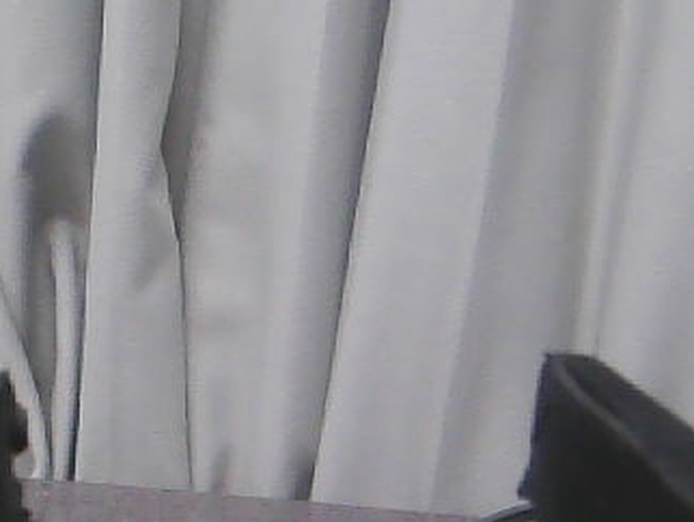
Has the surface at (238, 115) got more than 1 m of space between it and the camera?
No

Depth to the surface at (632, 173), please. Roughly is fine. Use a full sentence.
The surface at (632, 173) has a depth from the camera of 0.71 m.

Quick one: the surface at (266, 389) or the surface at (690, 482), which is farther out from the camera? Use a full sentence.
Of the surface at (690, 482) and the surface at (266, 389), the one sitting further away is the surface at (266, 389).

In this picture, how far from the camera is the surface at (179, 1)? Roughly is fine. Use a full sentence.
The scene depth at the surface at (179, 1) is 0.66 m.

